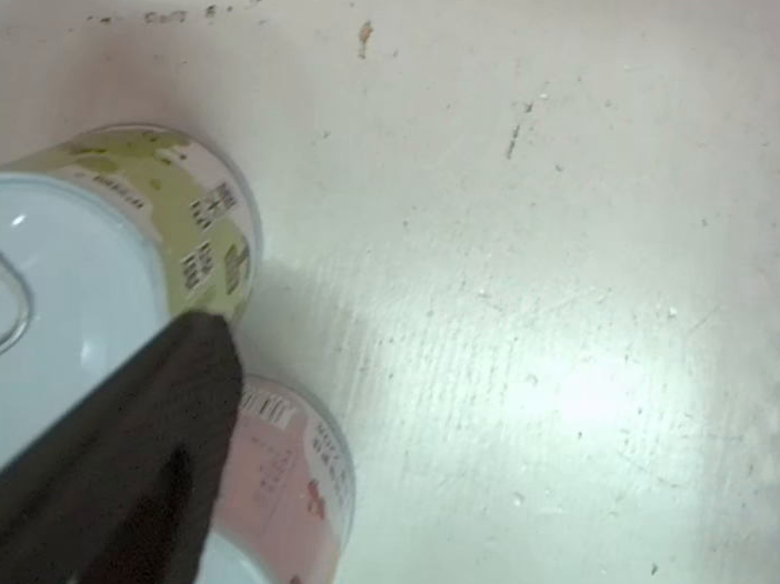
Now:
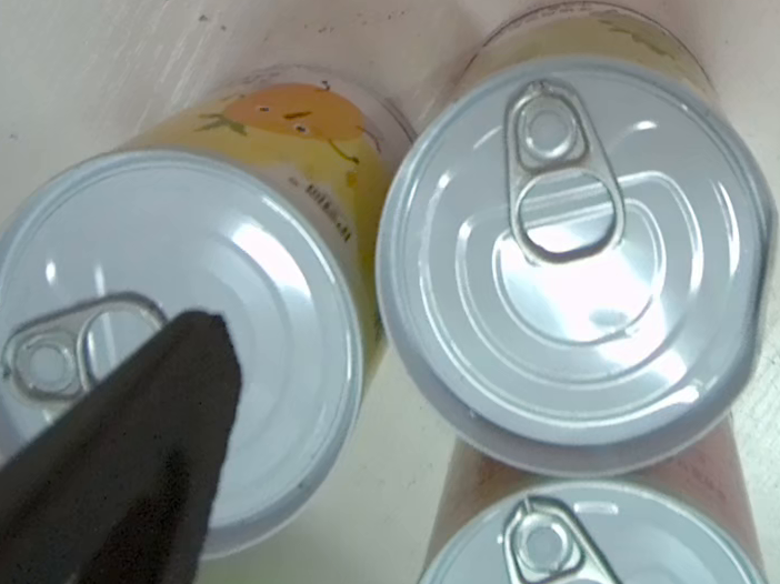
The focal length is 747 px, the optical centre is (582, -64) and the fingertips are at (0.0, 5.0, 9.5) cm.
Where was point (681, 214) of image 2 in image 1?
[78, 277]
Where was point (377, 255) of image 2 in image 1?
out of view
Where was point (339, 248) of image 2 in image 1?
out of view
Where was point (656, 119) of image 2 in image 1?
[30, 209]
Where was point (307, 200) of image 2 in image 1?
out of view
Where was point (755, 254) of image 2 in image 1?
[162, 286]
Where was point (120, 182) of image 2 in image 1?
out of view
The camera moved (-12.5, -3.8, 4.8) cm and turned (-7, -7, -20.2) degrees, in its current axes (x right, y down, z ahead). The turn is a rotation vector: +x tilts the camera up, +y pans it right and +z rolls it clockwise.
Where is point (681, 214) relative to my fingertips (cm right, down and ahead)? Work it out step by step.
Match in image 1: (78, 277)
Lens distortion: small
With the camera's turn undone = (78, 277) rotated by (7, 7, 20.2) degrees = (152, -3)
Shift in x = 152 - 681 = -529 px
Pixels from centre = 152 - 582 = -430 px
Depth = (focal length * move right - pixels from centre * move ahead) / shift = (747 * (-12.5) - (-430) * 4.8) / (-529) = (-9337.5 - (-2064)) / (-529) = -7273.5 / (-529) = 13.7 cm
Right of the camera ≈ 1.8 cm
Down from the camera ≈ 4.8 cm
From the fingertips = (right, down, depth) - fingertips = (1.8, 4.8, 13.7) - (0.0, 5.0, 9.5) = (1.8, -0.2, 4.2) cm
Is that point where the fingertips would close? no
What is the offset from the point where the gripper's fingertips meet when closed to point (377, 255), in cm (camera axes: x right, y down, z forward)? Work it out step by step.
Match in image 1: out of view, so can't triangulate
Depth by eye ≈ 13.8 cm
Right of the camera ≈ -3.8 cm
Down from the camera ≈ 5.5 cm
From the fingertips = (right, down, depth) - fingertips = (-3.8, 5.5, 13.8) - (0.0, 5.0, 9.5) = (-3.8, 0.5, 4.3) cm
Is that point where the fingertips would close? no
